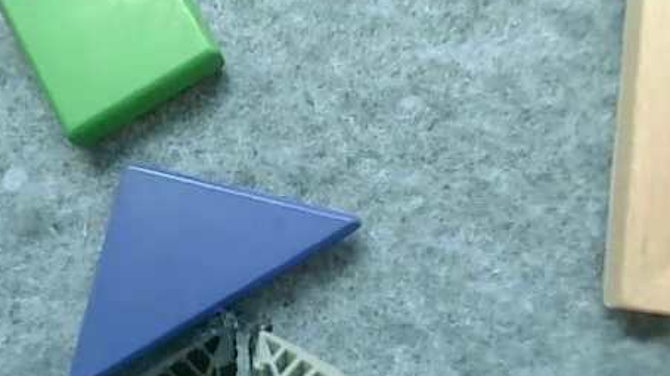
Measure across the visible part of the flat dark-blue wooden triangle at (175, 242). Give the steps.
Real size ≈ 3.3 cm
Endpoints: (131, 166), (216, 311)
Size in pixels = sqrt((216 - 131)^2 + (311 - 166)^2) = 168 px
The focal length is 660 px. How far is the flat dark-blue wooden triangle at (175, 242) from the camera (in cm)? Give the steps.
Distance from the camera = focal length * real size / size in pixels = 660 * 3.3 / 168 = 13.0 cm
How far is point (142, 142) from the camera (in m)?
0.140
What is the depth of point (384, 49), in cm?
13.8
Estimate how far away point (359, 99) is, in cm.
13.7
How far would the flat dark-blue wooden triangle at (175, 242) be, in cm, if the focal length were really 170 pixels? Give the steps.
Distance from the camera = focal length * real size / size in pixels = 170 * 3.3 / 168 = 3.3 cm
